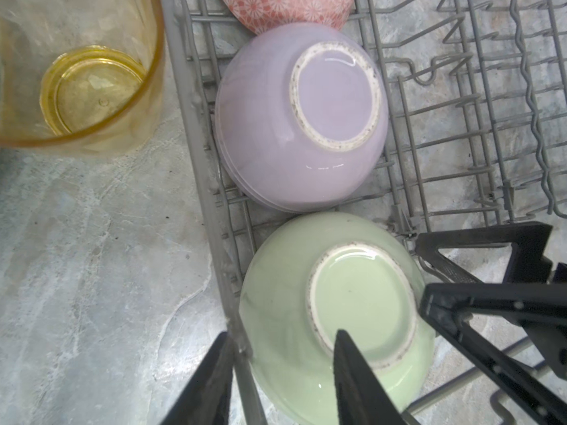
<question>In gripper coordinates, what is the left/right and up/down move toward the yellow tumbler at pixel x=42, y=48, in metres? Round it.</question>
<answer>left by 0.14, up by 0.09</answer>
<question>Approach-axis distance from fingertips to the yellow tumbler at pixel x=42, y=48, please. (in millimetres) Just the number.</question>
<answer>120</answer>
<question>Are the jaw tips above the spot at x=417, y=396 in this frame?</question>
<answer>yes</answer>
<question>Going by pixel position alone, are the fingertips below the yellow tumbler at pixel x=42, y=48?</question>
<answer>yes</answer>
